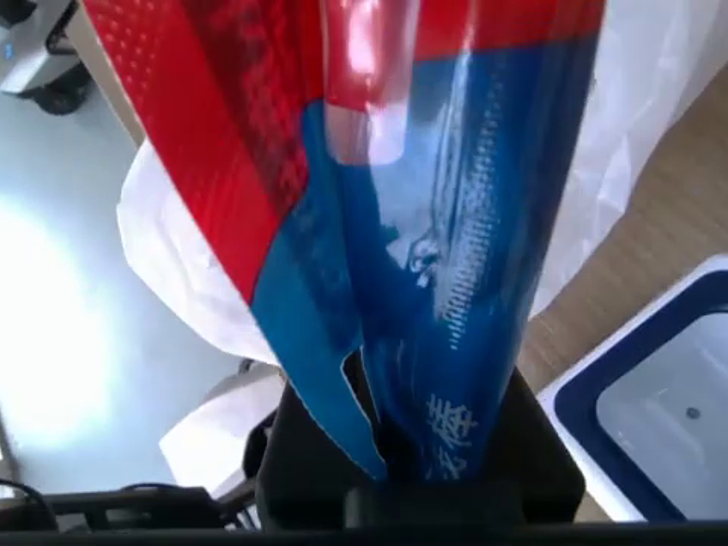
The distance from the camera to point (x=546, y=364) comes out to 26.8cm.
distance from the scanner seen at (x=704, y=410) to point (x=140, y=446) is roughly 147.0cm
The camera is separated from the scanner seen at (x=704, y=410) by 18.8cm.
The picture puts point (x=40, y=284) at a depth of 164.1cm.
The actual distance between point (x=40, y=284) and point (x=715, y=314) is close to 190.7cm.
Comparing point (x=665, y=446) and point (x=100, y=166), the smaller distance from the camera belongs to point (x=665, y=446).
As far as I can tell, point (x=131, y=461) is 137.7cm from the camera.
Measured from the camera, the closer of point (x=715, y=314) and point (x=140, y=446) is point (x=715, y=314).
